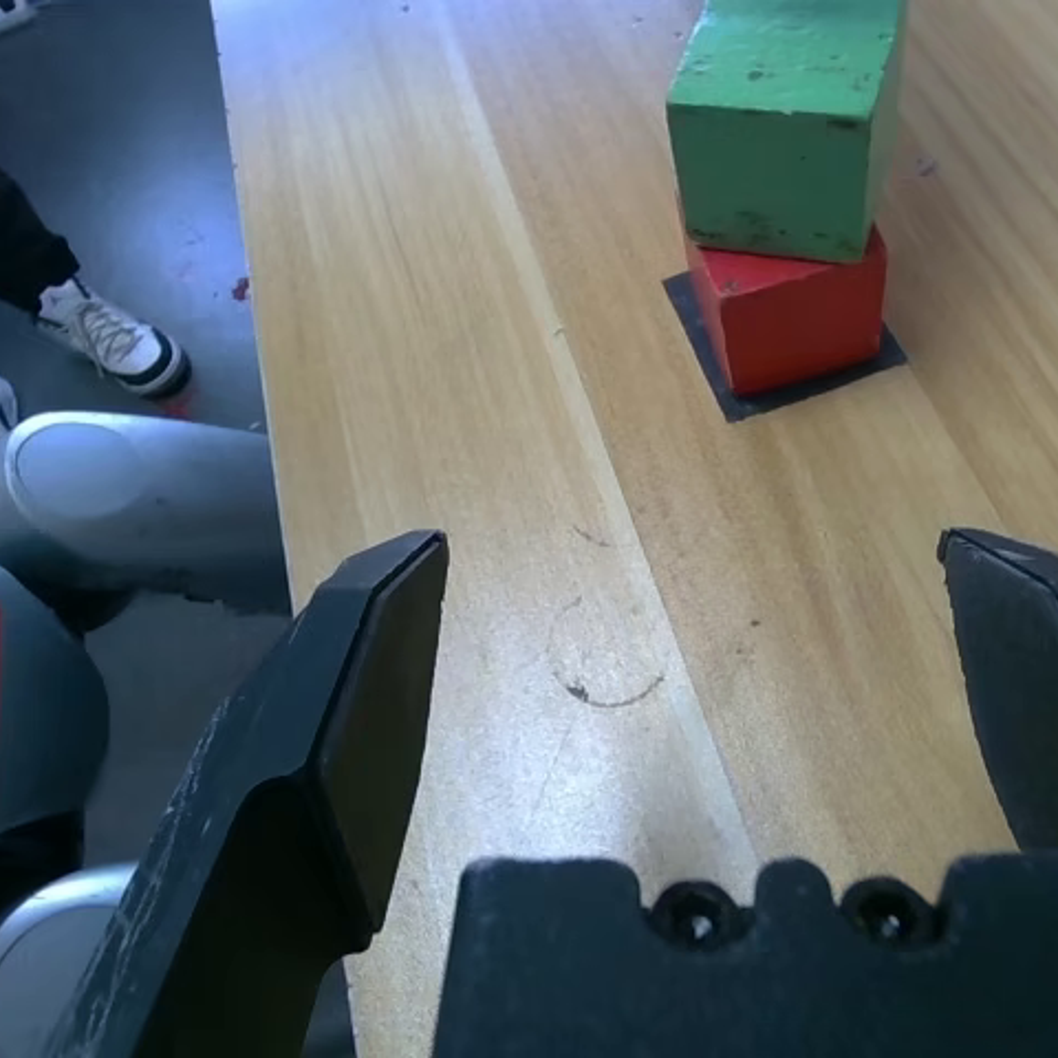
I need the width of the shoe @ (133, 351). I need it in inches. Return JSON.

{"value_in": 3.6}

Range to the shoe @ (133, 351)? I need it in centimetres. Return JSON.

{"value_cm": 136.5}

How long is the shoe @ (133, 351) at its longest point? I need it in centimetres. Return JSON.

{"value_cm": 25.6}

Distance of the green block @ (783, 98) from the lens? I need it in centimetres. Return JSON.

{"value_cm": 16.6}

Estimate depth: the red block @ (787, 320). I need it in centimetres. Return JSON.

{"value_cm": 21.1}

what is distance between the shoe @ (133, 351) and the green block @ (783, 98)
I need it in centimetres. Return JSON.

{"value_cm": 144.5}

